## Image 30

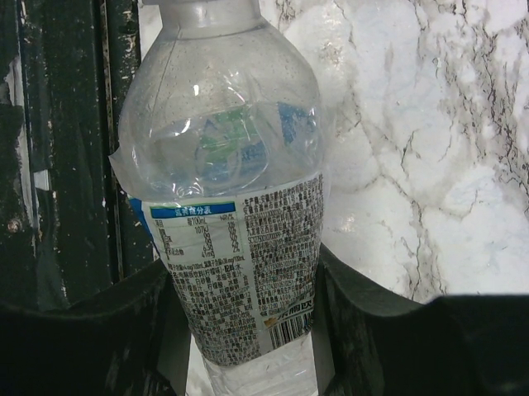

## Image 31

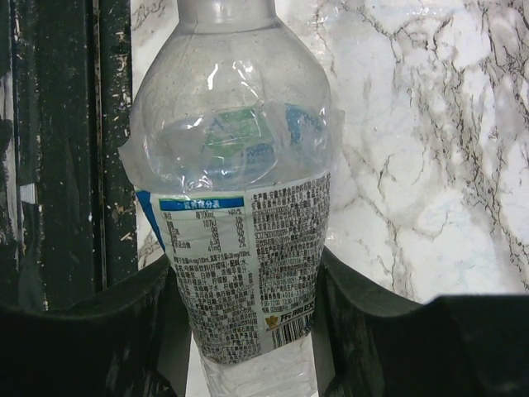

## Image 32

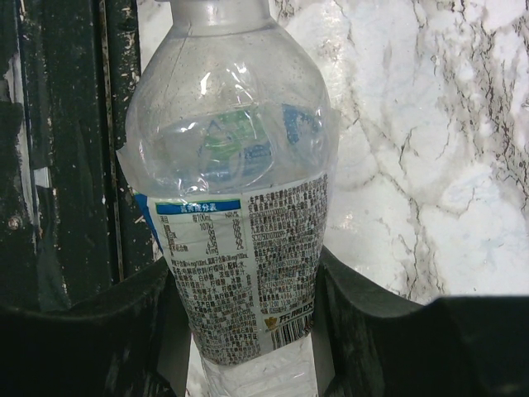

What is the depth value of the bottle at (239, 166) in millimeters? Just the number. 79
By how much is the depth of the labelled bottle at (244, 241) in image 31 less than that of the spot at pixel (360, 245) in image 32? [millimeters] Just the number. 151
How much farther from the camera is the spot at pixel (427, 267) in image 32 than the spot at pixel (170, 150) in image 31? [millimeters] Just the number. 152
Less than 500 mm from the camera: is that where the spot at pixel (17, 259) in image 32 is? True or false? true
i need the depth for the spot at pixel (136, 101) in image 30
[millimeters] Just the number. 80
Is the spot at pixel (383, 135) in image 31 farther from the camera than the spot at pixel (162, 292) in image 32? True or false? true
